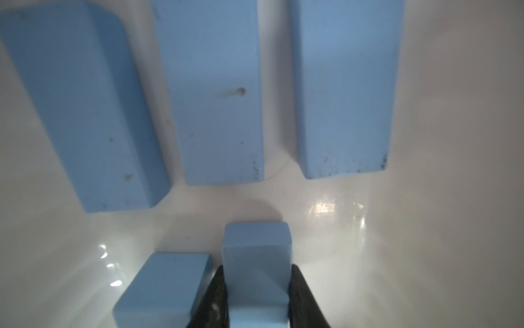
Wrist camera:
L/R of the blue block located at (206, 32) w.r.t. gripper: Left.
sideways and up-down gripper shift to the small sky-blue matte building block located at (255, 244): Left 0 inches and up 1 inch.
